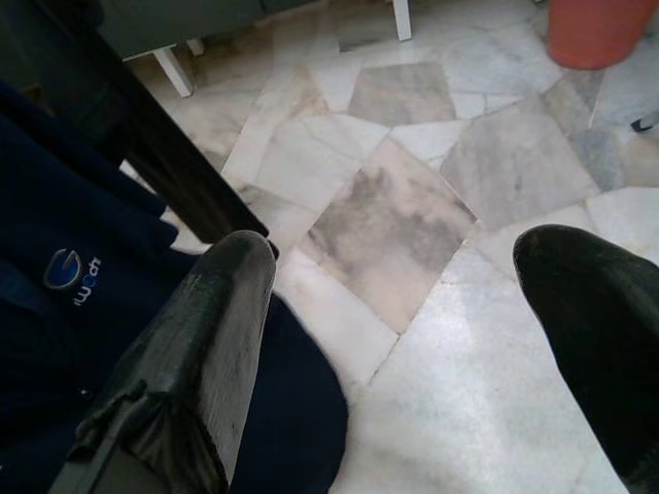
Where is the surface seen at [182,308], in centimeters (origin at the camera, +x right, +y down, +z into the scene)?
(-2.4, 1.1, 6.6)

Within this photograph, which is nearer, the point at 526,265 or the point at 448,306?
the point at 526,265

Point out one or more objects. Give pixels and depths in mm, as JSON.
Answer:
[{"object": "small white logo", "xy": [72, 270], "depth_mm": 343}]

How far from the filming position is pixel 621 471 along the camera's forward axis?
69 mm

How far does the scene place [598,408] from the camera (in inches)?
2.89

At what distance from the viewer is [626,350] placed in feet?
0.213

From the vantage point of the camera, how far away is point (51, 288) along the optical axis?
32.8 centimetres

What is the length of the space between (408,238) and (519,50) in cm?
64.0

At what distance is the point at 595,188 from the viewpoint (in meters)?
0.832

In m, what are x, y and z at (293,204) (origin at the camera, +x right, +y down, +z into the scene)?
(-0.093, -0.089, 1.013)

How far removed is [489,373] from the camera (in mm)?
697

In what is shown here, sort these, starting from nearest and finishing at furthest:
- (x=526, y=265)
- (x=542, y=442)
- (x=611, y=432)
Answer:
(x=611, y=432)
(x=526, y=265)
(x=542, y=442)

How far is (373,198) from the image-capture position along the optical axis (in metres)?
0.960

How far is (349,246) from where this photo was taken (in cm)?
90.5

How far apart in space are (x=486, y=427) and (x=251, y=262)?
0.694 meters

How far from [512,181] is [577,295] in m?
0.892

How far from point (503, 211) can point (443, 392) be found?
1.283 ft

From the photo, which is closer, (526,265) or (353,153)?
(526,265)
